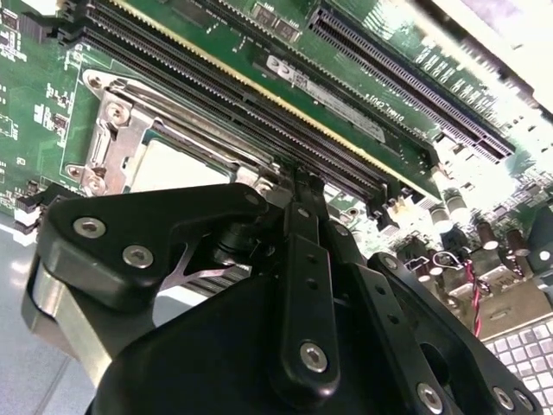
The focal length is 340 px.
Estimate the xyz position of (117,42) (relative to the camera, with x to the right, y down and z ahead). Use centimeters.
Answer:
(-5.5, -5.7, 11.9)

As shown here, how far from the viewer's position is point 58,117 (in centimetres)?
14.8

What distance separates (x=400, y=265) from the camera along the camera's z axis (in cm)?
12.4

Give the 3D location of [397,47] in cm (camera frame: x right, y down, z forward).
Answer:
(4.1, -5.3, 11.4)

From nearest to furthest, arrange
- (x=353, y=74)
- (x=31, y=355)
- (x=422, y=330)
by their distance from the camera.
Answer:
1. (x=422, y=330)
2. (x=353, y=74)
3. (x=31, y=355)

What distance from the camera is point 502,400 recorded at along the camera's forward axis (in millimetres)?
76

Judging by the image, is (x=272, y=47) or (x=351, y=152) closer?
(x=272, y=47)

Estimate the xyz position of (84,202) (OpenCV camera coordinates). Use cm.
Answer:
(-4.4, 0.0, 7.9)

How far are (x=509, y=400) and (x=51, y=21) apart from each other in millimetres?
164

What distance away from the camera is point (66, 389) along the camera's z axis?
169 millimetres

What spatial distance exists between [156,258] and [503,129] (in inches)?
5.23

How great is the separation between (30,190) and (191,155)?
102 millimetres

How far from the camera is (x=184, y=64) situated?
122mm

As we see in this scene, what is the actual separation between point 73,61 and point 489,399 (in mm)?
169

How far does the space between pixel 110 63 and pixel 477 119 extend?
0.14 meters

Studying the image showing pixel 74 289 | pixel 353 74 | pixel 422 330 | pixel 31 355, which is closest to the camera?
pixel 74 289

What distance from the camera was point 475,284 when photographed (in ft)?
0.51

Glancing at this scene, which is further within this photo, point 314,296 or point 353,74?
point 353,74

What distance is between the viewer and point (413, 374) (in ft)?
0.22

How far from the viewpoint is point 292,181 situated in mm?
144

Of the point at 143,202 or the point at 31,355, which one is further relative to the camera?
the point at 31,355

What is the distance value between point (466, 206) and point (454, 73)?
5.9cm

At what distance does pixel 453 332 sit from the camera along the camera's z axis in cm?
9.4
